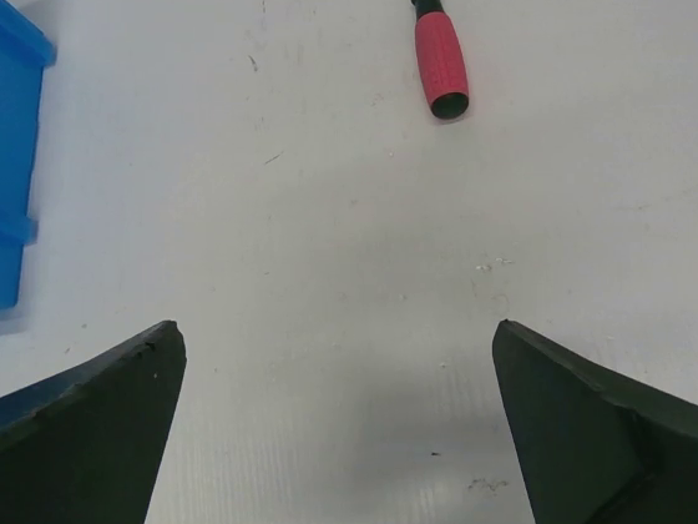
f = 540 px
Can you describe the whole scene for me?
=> A camera looks down on a pale, slightly scuffed surface dotted with small marks and specks. A red and black handle enters from the top, and part of a blue plastic object shows at the upper left. Two dark gripper fingers reach in from the lower left and lower right corners.
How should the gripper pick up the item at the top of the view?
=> Close the jaws gently around the middle of its handle, keeping clear of the end that is out of view.
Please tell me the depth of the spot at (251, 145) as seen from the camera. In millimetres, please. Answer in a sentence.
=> In camera coordinates, the spot at (251, 145) has a depth of 309 mm.
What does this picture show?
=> It shows a gripper's two dark fingers open over a mostly bare, whitish surface, with a red and black handle and a blue plastic object partly in view.
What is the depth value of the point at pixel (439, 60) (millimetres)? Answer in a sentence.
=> Relative to the camera, the point at pixel (439, 60) sits at a depth of 264 mm.
